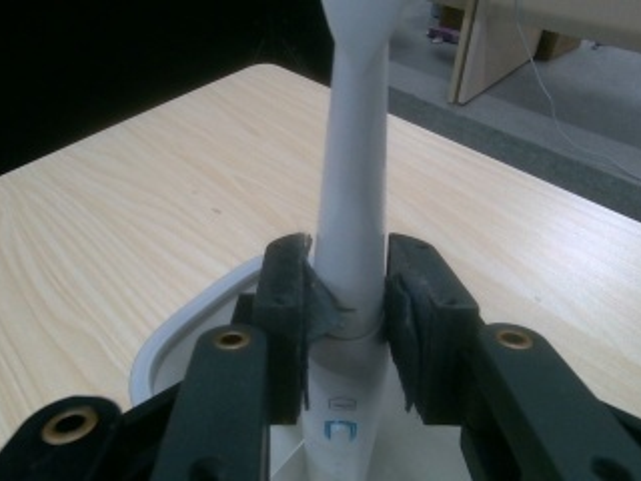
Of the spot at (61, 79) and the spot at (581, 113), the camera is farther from the spot at (581, 113).
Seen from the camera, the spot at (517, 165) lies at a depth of 1446 mm.
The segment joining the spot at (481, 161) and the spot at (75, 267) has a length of 337 mm.
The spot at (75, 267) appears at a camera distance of 305 mm.
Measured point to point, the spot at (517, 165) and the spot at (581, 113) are 444 mm apart.
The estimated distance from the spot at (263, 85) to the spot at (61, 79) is 393 mm.
